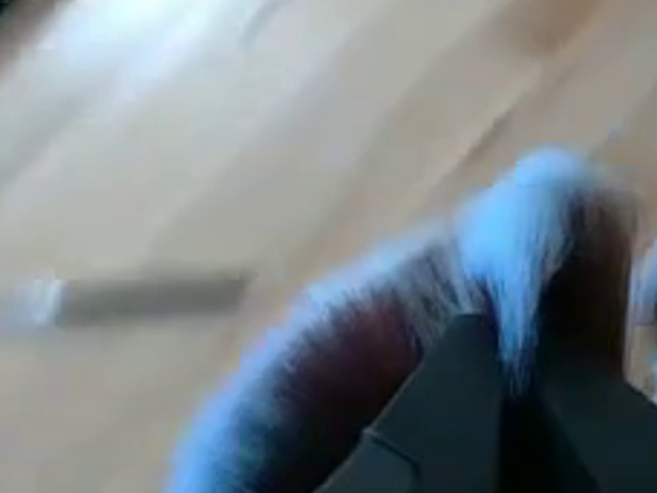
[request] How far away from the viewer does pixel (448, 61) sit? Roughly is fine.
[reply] 42 centimeters
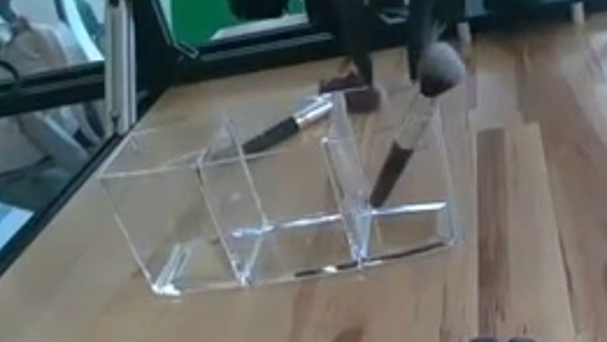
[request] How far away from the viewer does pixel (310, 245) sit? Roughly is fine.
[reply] 45 centimeters
